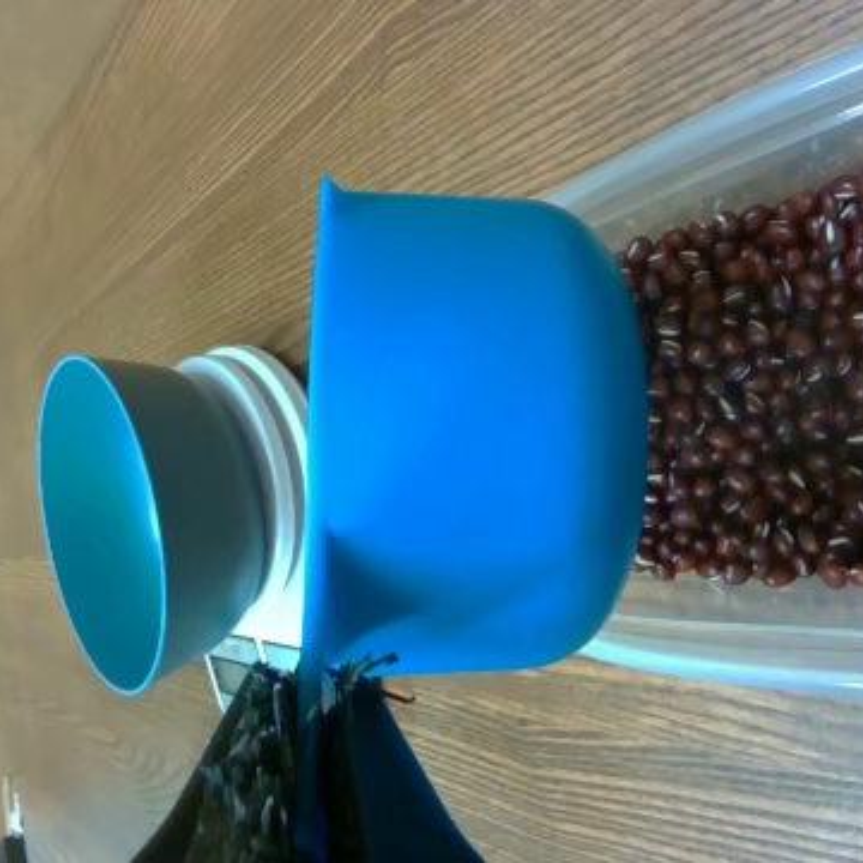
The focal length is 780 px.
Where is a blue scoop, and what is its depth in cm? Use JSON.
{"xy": [475, 355], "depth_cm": 9.6}
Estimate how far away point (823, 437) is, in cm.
18.1
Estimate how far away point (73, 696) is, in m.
0.787
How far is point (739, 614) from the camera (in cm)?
19.8
